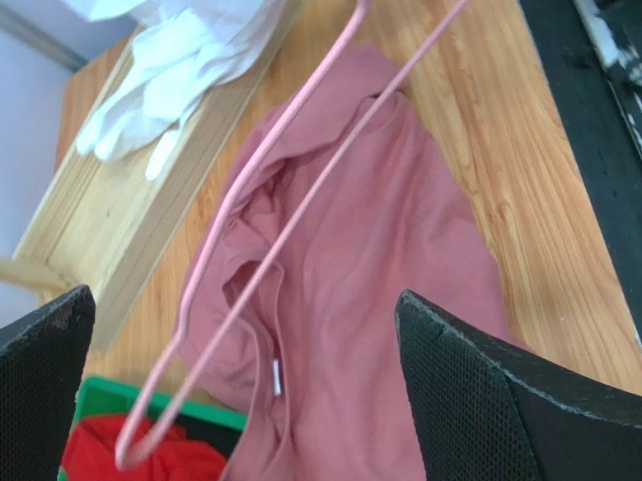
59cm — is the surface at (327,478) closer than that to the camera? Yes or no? yes
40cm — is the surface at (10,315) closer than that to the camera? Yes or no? no
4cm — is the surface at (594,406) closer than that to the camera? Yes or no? no
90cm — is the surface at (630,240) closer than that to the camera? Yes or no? yes
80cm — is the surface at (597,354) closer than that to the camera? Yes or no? yes
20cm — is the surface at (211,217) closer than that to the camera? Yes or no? no
